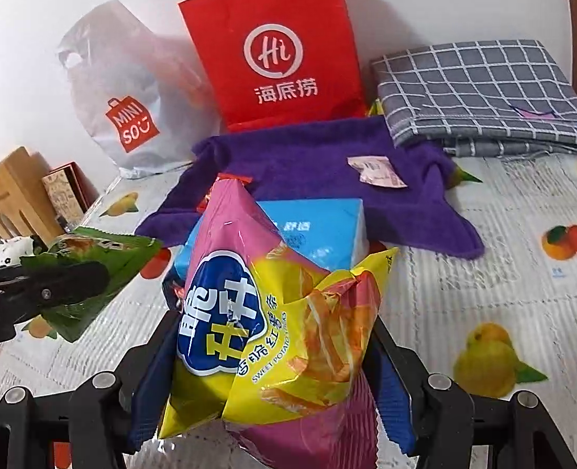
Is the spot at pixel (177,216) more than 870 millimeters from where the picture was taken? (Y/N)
N
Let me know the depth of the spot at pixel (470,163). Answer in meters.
0.358 meters
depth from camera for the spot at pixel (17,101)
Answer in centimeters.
64.7 centimeters
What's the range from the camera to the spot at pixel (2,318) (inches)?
3.3 inches
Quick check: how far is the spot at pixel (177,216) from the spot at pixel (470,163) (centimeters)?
37.1 centimeters
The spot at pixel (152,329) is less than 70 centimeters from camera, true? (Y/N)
Y
